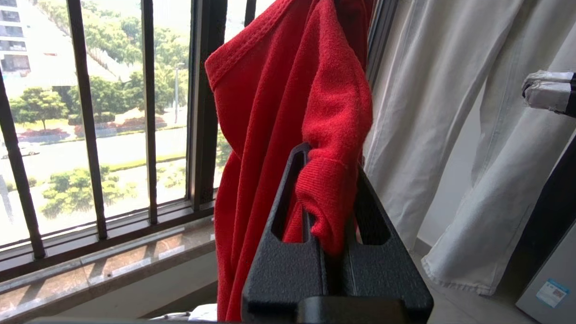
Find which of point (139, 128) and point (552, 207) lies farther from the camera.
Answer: Point (552, 207).
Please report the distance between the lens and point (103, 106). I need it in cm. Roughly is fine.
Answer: 75 cm.
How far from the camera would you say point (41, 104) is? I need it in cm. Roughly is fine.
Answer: 67 cm.
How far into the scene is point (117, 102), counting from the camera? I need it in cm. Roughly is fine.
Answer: 77 cm.
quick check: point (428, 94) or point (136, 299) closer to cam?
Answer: Point (428, 94).
